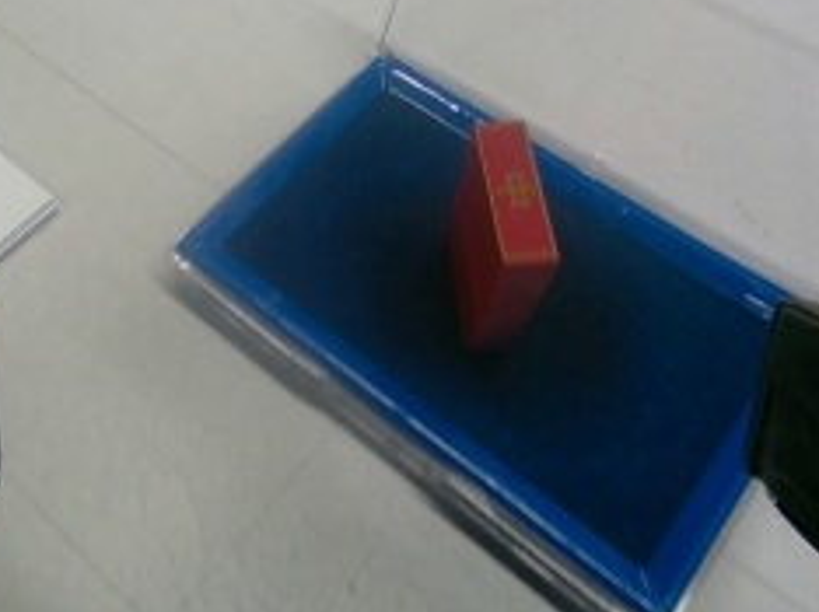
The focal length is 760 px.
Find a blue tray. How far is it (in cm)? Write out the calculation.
Pixel: (593, 400)
Edges: (238, 182), (745, 487)
Apparent span = sqrt((745 - 238)**2 + (487 - 182)**2) = 592 px
Physical span ~ 13.3 cm
Distance from the camera = focal length * physical span / apparent span = 760 * 13.3 / 592 = 17.1 cm
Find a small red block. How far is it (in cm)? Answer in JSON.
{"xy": [505, 232], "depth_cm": 13.8}
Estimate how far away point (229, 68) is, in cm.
23.7
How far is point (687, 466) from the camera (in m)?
0.158
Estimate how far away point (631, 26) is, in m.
0.238
